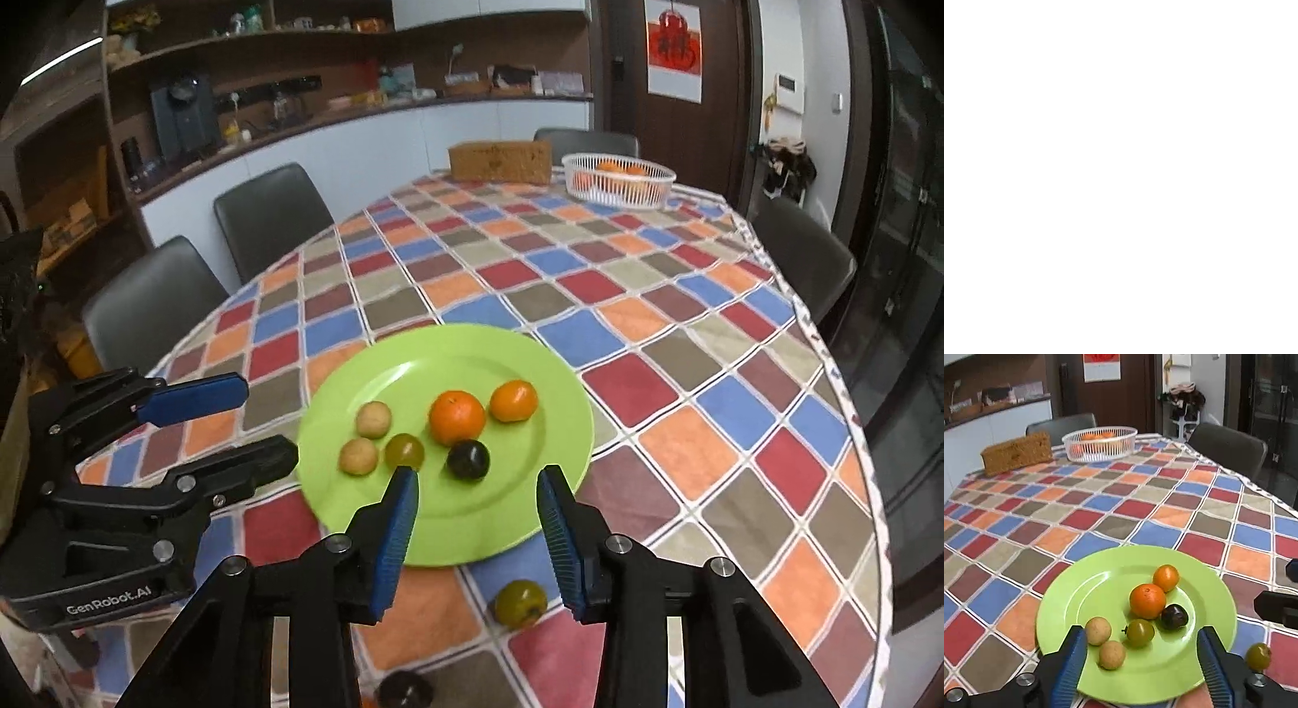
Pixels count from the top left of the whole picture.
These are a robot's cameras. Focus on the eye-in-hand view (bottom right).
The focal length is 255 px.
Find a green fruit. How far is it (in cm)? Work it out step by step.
Pixel: (1140, 632)
Edge pixels: (1125, 633), (1155, 633)
Apparent size = 1155 − 1125 = 30 px
Real size ≈ 2.8 cm
Distance from the camera = focal length × real size ÷ apparent size = 255 × 2.8 ÷ 30 = 23.8 cm
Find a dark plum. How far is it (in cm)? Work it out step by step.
Pixel: (1174, 617)
Edge pixels: (1160, 617), (1188, 617)
Apparent size = 1188 − 1160 = 28 px
Real size ≈ 3.0 cm
Distance from the camera = focal length × real size ÷ apparent size = 255 × 3.0 ÷ 28 = 27.3 cm
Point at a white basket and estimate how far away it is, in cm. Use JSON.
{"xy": [1099, 441], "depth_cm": 68.0}
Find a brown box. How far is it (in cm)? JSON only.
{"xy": [1017, 452], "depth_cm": 73.3}
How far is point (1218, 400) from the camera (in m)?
1.612
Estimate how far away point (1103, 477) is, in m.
0.632
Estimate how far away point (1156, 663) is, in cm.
23.4
